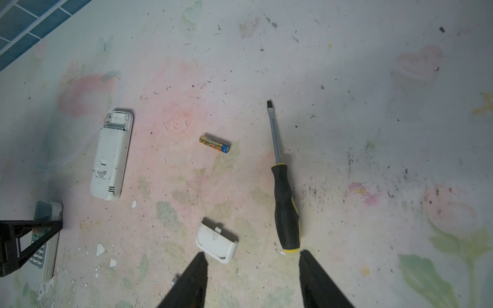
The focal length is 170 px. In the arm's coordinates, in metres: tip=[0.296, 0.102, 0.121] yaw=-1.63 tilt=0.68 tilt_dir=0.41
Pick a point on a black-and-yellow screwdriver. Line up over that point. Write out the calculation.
Black-and-yellow screwdriver: pixel (286, 218)
Spot straight below the gripper: (279, 225)
Gap right in the picture: about 0.008 m
Gap up in the picture: about 0.006 m
Picture right, in the arm's axes = (cos(yaw), sin(yaw)) = (cos(-1.63), sin(-1.63)) = (-0.059, -0.998)
Picture up, in the arm's axes = (-sin(yaw), cos(yaw)) = (0.998, -0.059)
Move = gap right * picture right + gap up * picture up = 0.008 * (-0.059, -0.998) + 0.006 * (0.998, -0.059) = (0.006, -0.008) m
Target = tip + move = (0.296, 0.102) + (0.006, -0.008) = (0.302, 0.094) m
Length of the move = sqrt(0.006^2 + (-0.008)^2) = 0.010 m
Lined up already (within 0.02 m)? 0.010 < 0.02, so yes
